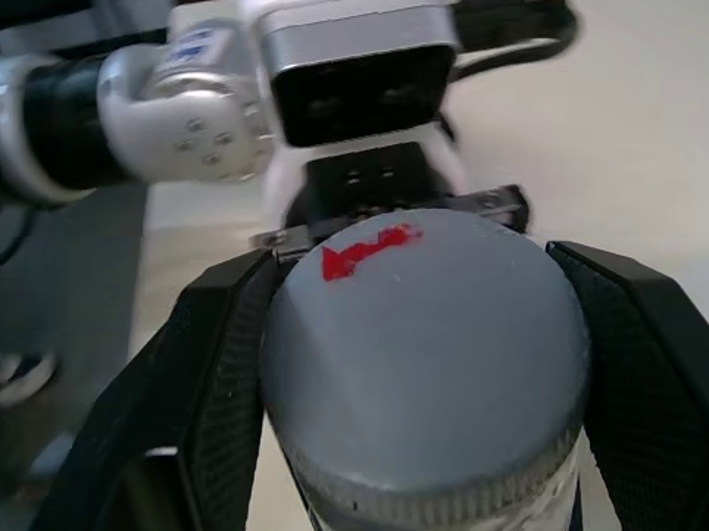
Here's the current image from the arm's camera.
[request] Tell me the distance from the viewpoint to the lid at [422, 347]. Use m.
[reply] It's about 0.079 m away.
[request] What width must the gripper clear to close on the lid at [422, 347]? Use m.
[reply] About 0.046 m.
